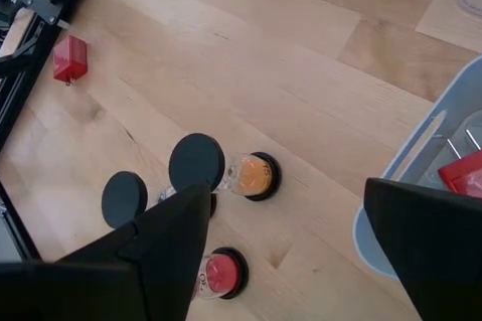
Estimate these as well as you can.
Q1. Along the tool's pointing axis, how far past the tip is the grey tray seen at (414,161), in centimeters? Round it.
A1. I'd say 9 centimeters.

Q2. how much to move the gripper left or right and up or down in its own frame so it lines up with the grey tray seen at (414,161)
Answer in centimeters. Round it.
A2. The gripper should go 9 centimeters to the right and 3 centimeters down.

